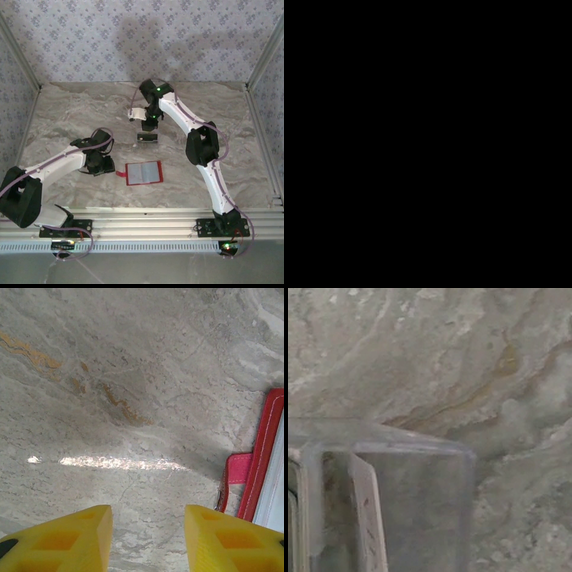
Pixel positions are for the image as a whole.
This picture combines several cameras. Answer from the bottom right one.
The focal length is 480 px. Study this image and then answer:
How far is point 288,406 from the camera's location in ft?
0.504

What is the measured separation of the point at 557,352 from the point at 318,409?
81mm

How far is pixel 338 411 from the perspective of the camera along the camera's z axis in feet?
0.511

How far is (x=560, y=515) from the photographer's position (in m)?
0.167

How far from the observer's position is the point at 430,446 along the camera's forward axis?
154mm

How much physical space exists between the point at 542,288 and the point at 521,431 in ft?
0.152

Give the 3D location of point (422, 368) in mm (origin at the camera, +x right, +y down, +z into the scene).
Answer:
(-3, -20, 158)

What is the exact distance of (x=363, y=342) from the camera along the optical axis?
155 mm

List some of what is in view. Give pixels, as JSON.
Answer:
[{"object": "thin credit card", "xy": [367, 536]}]

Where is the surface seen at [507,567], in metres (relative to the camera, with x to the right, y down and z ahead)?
(0.027, 0.048, 0.167)

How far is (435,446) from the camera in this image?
0.153m

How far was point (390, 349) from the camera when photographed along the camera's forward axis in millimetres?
156

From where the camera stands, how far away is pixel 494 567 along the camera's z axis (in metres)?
0.166

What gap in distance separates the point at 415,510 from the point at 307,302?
7.7 cm
